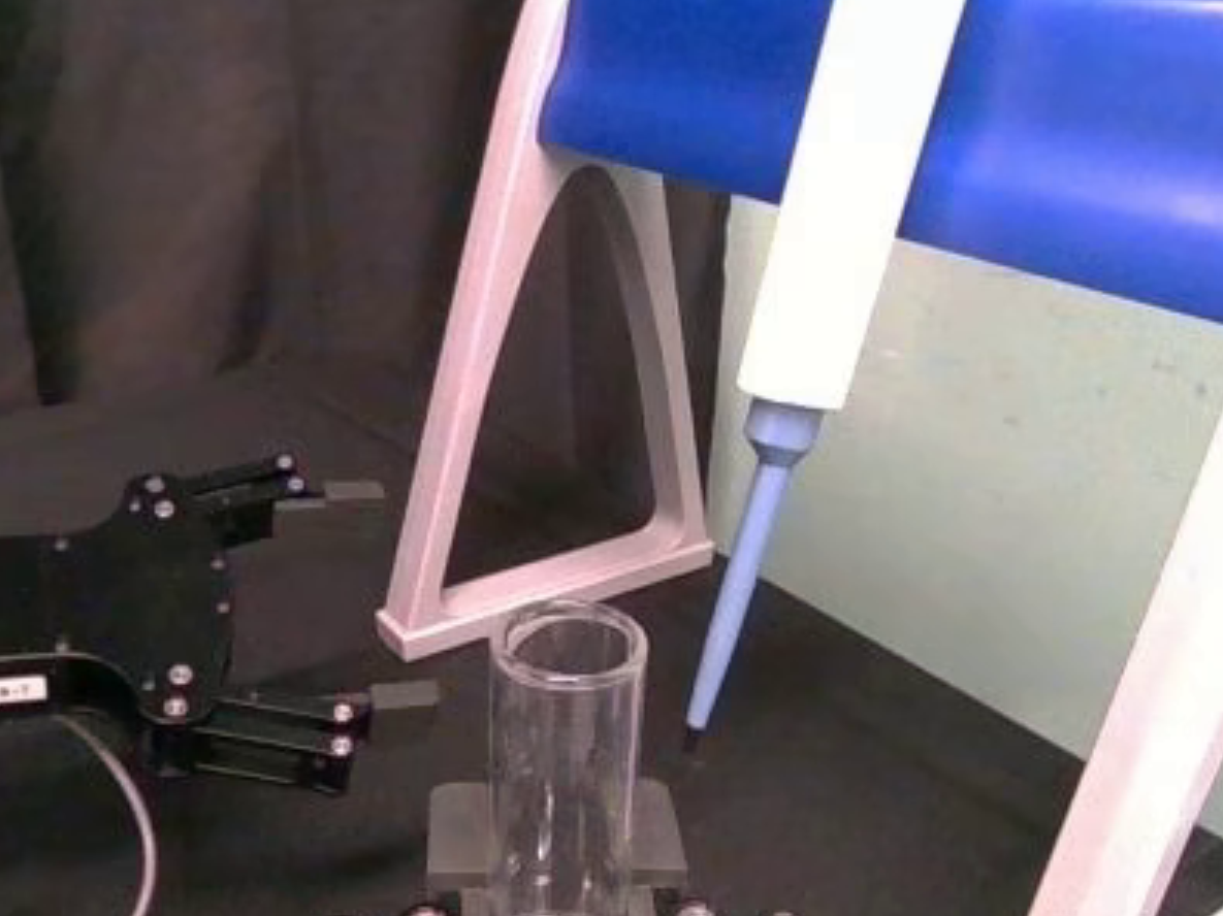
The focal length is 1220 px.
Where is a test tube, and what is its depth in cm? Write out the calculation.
Location: (565, 654)
Endpoints: (495, 832), (628, 836)
Apparent size = sqrt((628 - 495)**2 + (836 - 832)**2) = 133 px
Real size ~ 1.6 cm
Depth = focal length * real size / apparent size = 1220 * 1.6 / 133 = 14.7 cm
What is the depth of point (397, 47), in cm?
75.8
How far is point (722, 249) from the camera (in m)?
0.883
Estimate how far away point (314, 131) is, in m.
0.759
